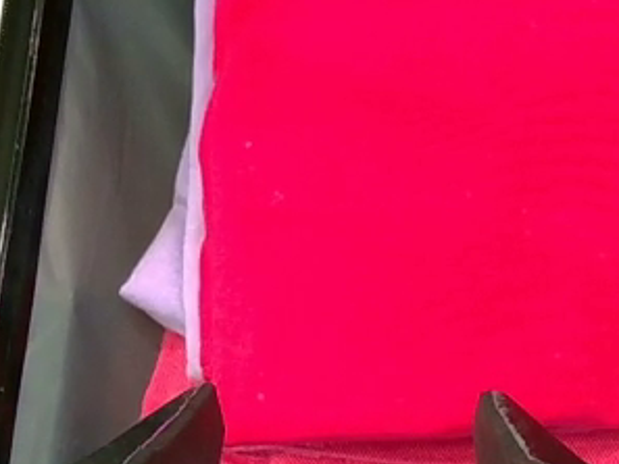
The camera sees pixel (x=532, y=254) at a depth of 0.243 m.
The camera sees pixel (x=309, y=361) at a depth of 0.255 m.
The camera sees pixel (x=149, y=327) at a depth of 0.319 m.
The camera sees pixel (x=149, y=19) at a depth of 0.345 m.
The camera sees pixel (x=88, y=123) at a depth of 0.316 m.
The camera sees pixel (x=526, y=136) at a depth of 0.253 m.
